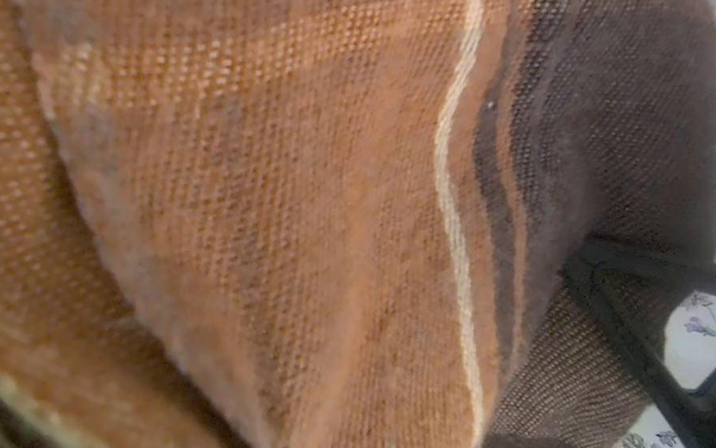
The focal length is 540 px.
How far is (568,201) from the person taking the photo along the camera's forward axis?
0.229 meters

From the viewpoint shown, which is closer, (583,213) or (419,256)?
(419,256)

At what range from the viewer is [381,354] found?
14.0 cm

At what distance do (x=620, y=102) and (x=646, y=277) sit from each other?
63 mm

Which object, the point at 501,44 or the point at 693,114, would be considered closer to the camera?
the point at 501,44

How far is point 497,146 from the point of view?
0.181 meters

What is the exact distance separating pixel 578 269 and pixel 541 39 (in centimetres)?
9.4

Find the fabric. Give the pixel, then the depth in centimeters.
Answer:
[542,174], 20.8 centimeters

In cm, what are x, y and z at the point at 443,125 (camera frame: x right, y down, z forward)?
(2.1, -2.5, 15.3)

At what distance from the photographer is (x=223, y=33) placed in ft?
0.271

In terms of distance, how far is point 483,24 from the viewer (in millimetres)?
152

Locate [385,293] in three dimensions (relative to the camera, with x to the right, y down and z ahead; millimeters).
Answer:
(5, 16, 142)

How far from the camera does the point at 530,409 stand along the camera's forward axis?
236 mm

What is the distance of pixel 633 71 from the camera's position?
0.709 feet

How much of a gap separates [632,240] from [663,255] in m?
0.011

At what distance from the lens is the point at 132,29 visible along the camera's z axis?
0.073 m

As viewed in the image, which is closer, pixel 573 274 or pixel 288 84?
pixel 288 84

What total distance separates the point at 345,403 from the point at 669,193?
16.6 cm
